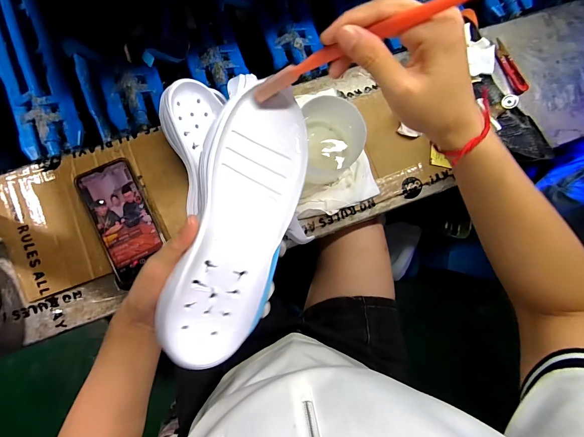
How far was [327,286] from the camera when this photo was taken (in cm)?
53.2

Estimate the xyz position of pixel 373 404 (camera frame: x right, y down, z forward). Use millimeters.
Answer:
(68, 155, 253)

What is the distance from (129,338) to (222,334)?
0.285ft

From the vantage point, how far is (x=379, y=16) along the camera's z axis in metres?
0.199

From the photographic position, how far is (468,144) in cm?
22.7

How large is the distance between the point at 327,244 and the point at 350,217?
3.81 inches

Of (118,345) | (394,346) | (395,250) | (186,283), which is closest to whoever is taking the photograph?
(186,283)

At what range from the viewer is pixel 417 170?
1.542 feet

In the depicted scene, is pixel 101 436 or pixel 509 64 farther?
pixel 509 64

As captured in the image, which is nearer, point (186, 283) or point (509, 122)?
point (186, 283)

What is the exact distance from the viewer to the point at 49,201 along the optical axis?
42.2 cm

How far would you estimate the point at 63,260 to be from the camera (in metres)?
0.418

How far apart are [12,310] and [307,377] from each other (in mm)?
416

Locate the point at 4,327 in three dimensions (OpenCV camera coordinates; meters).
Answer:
(-0.388, 0.147, 0.410)

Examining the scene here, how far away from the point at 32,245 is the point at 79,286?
0.083 meters

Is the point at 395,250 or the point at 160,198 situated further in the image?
the point at 395,250

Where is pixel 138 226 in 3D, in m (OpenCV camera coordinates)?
(-0.212, 0.011, 0.420)

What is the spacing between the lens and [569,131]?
51.8 centimetres

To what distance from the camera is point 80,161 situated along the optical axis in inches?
16.92

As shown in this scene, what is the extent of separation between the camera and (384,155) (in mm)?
470

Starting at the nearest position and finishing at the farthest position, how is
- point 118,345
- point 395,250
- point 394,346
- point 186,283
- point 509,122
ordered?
point 186,283
point 118,345
point 509,122
point 394,346
point 395,250

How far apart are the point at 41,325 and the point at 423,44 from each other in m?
0.539

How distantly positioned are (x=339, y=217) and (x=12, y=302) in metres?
0.469
